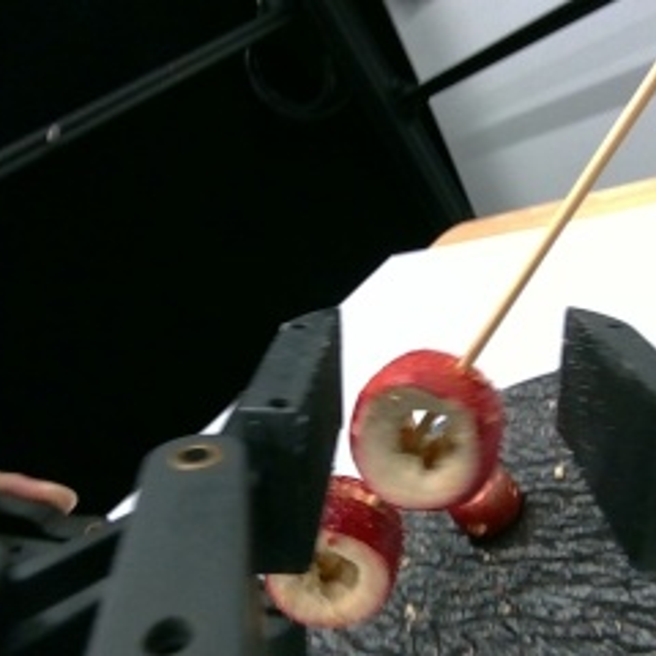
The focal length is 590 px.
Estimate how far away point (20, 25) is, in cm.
117.0
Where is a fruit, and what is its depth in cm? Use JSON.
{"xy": [425, 463], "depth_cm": 12.4}
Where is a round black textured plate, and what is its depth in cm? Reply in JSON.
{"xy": [537, 591], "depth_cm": 20.3}
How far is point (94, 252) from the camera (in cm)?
126.6
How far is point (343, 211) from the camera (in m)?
1.67
